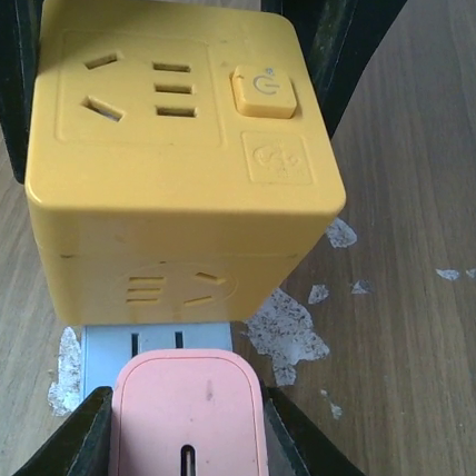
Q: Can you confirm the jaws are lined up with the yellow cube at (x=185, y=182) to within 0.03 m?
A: No
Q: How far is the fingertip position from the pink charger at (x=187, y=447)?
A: ~0.7 in
